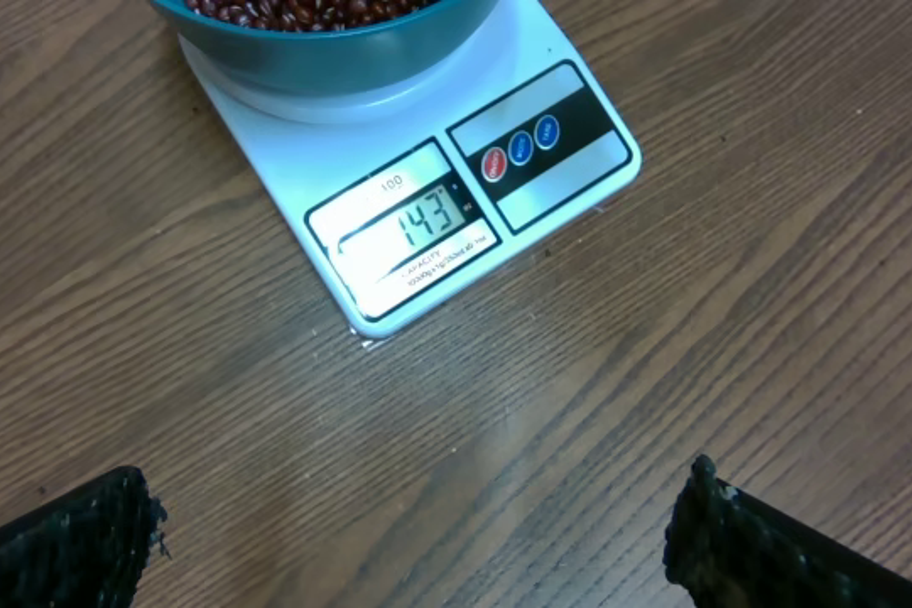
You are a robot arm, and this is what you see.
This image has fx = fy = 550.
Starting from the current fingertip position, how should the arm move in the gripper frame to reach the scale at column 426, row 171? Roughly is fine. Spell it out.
right zero centimetres, up two centimetres, forward seventeen centimetres
